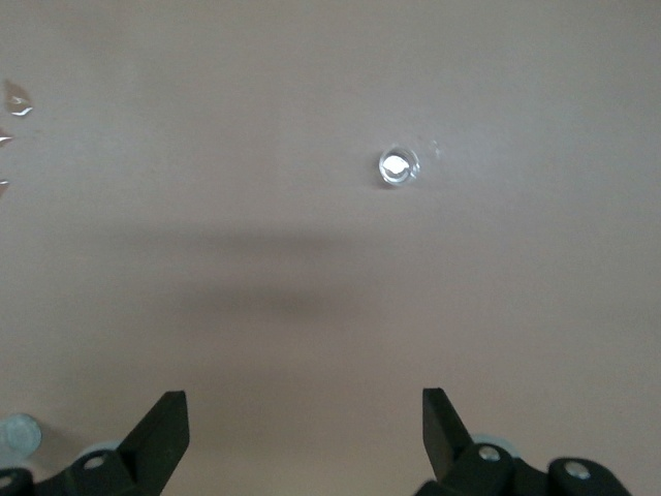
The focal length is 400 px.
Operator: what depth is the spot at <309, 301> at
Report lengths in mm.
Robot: ~580 mm
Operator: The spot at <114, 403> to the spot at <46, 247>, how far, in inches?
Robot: ~10.4 in
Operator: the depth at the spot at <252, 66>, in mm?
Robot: ~537 mm
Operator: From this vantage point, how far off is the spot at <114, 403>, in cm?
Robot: ~63.2 cm
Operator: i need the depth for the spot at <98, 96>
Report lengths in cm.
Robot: ~56.0 cm
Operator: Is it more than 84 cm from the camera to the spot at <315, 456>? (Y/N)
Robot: N
